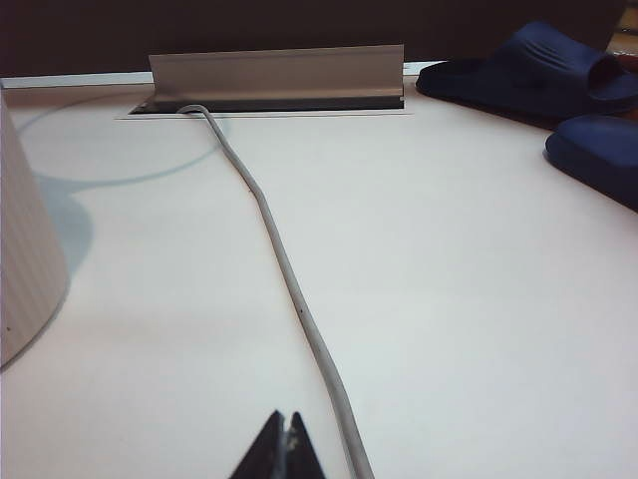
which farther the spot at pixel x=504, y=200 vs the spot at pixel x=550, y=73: the spot at pixel x=550, y=73
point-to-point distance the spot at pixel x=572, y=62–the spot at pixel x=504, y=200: 19cm
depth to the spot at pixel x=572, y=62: 47cm
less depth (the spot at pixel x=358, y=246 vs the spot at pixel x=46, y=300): the spot at pixel x=46, y=300
